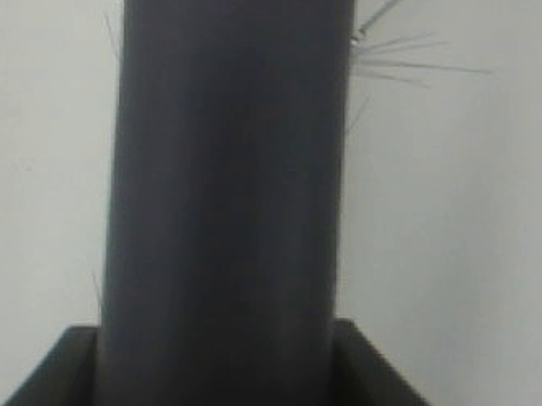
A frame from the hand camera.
Which is the closer of the two, the point at (62, 348) or the point at (23, 163)?
(A) the point at (23, 163)
(B) the point at (62, 348)
(B)
Distance of the point at (62, 271) from the lens?
(A) 171 millimeters
(B) 365 millimeters
(B)
In this picture, how far from the camera is the point at (485, 354)?
(A) 706 millimeters
(B) 414 millimeters
(B)
Depth reading at the point at (139, 284)?
(A) 98 millimeters
(B) 180 millimeters
(C) 332 millimeters
(A)
Which of the point at (62, 289) and the point at (317, 103) is at the greater distance from the camera?
(A) the point at (62, 289)
(B) the point at (317, 103)
(A)
